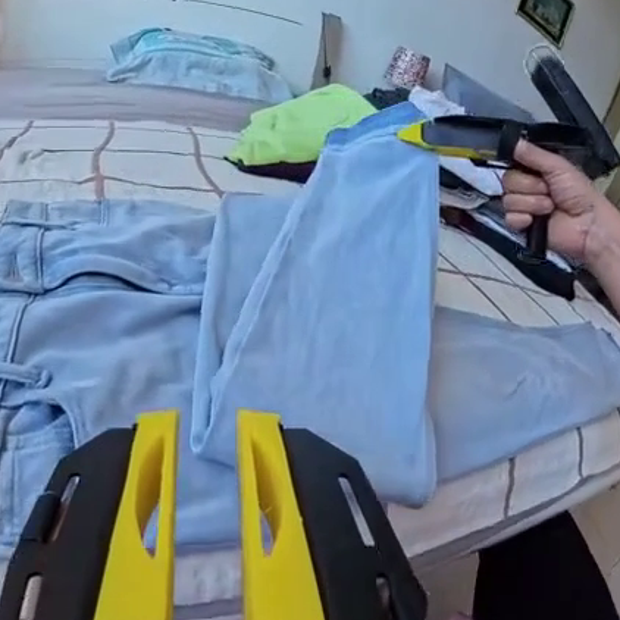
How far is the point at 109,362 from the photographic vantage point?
0.958 feet

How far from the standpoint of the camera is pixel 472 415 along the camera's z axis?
1.518 feet

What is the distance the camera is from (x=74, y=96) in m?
1.266

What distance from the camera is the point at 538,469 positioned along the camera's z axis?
0.489 metres

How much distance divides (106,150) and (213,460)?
0.757 metres

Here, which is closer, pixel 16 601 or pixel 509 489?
pixel 16 601

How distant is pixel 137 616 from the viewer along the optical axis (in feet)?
0.170

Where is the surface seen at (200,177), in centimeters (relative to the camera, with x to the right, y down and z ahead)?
(-19.5, -26.1, 76.8)

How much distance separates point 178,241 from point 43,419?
255 mm

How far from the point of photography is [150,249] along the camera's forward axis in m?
0.413

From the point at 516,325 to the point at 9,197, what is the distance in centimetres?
85.7

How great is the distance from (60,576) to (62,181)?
70.6 centimetres

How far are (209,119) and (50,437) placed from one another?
1264 mm

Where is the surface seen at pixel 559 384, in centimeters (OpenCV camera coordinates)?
(41.5, 9.3, 62.7)

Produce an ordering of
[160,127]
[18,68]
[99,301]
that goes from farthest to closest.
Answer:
[18,68]
[160,127]
[99,301]

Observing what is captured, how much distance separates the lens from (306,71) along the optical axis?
250.0 centimetres

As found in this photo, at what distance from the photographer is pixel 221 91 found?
6.238ft

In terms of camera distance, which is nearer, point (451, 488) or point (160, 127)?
point (451, 488)

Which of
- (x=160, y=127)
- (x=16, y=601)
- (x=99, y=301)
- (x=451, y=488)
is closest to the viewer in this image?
(x=16, y=601)

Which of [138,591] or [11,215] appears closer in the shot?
[138,591]

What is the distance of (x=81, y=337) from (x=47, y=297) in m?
0.067

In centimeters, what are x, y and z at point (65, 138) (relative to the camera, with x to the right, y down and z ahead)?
(-51.4, -42.3, 80.4)

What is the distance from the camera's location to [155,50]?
69.90 inches
